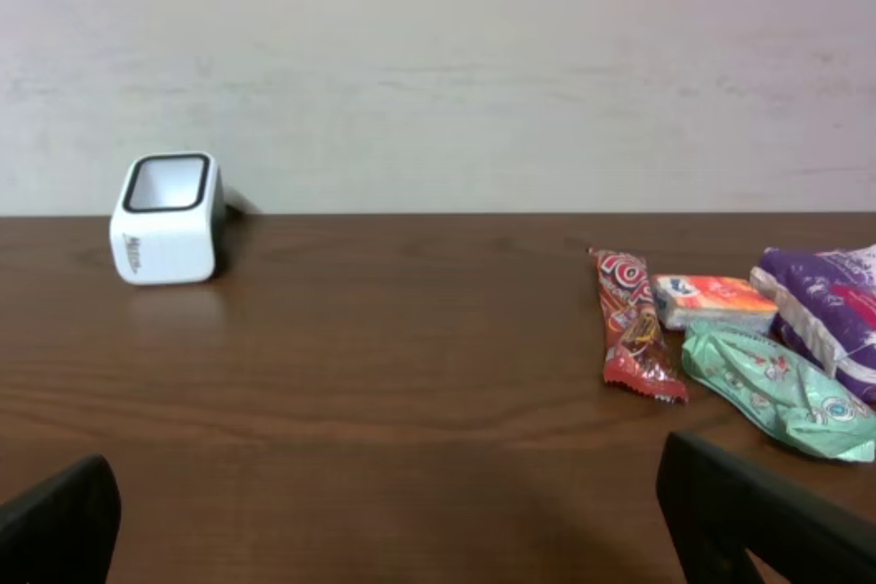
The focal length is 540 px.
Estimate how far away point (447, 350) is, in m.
0.395
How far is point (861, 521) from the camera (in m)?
0.062
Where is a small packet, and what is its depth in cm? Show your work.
Position in the image: (793, 400)
Endpoints: (765, 432), (812, 365)
Size in pixels = sqrt((812 - 765)**2 + (432 - 365)**2) = 82 px
Actual size ~ 4.6 cm
Depth = focal length * actual size / size in pixels = 540 * 4.6 / 82 = 30.3 cm
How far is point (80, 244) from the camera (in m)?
0.568
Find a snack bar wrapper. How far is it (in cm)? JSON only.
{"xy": [637, 365], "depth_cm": 34.3}
